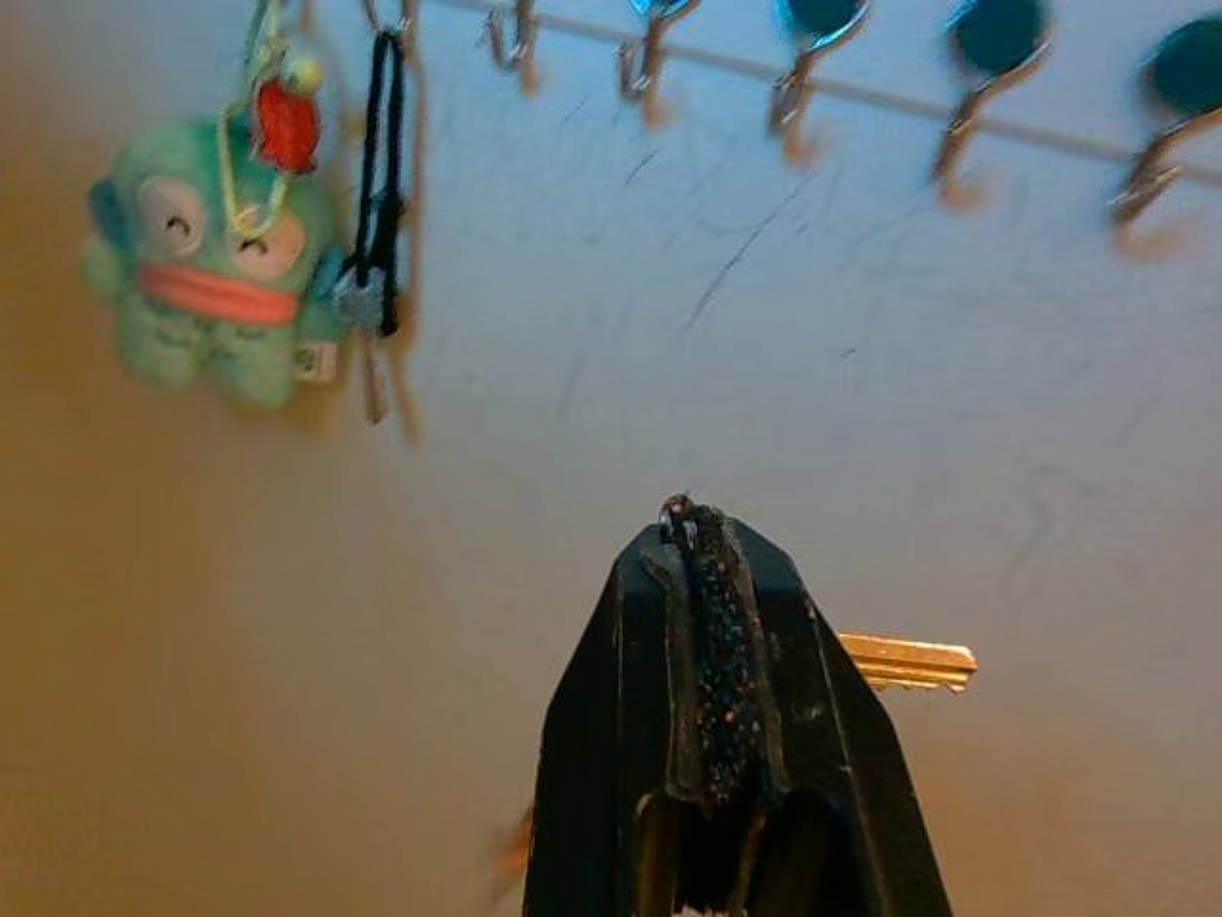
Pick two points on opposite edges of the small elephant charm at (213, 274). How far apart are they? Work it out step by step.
True size ≈ 8.6 cm
Edge pixels: (201, 120), (222, 387)
Size in the image = √((222 − 201)² + (387 − 120)²) = 268 px
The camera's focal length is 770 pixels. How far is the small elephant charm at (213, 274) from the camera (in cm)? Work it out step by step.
Distance from the camera = focal length × true size ÷ size in the image = 770 × 8.6 ÷ 268 = 24.7 cm
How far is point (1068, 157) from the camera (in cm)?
17.5
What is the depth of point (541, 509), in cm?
26.3
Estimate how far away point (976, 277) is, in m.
0.191
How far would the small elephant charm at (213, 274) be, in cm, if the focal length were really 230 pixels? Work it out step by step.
Distance from the camera = focal length × true size ÷ size in the image = 230 × 8.6 ÷ 268 = 7.4 cm
